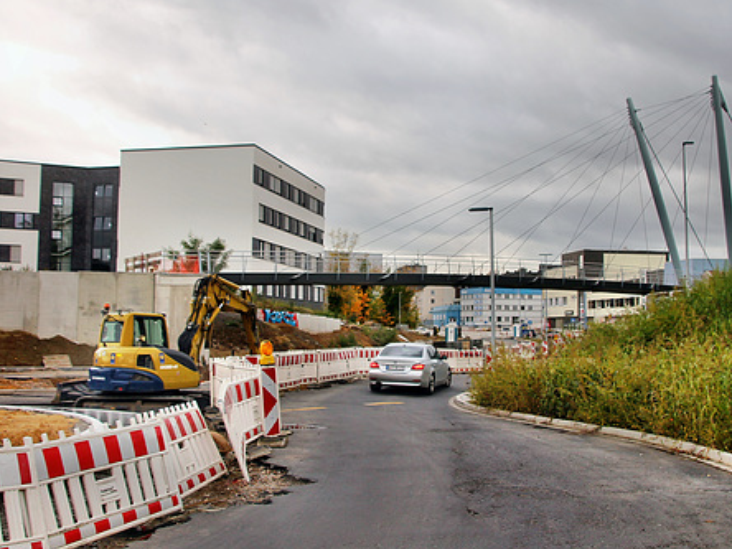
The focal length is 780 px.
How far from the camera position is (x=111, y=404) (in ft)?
55.3

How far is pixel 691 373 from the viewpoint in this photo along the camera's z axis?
12.2 metres

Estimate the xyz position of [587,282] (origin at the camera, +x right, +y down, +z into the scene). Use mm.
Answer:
(16661, 617, 57572)

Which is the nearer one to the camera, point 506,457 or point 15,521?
point 15,521

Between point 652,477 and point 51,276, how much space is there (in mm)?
39271

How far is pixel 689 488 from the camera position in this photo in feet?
28.6

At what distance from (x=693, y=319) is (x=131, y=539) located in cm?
1400

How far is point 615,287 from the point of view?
60.5 m

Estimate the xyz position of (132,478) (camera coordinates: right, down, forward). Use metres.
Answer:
(-2.21, 1.94, 7.57)

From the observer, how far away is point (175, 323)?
147 ft

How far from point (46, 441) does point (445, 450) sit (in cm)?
669

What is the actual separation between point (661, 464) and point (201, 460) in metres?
6.03

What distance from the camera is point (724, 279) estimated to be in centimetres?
1916

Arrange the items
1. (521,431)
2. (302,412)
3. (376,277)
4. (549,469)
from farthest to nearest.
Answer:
(376,277) → (302,412) → (521,431) → (549,469)

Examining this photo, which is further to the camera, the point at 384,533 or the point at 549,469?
the point at 549,469

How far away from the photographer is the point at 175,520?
7.70 meters

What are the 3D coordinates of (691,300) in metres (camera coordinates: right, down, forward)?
(8.03, 0.65, 18.78)

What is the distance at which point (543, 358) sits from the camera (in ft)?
59.3

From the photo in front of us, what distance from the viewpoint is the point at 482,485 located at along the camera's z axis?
9122mm

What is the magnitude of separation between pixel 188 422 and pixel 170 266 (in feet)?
124

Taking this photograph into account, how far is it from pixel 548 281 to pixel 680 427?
44777mm

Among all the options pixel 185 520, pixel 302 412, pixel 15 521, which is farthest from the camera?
pixel 302 412
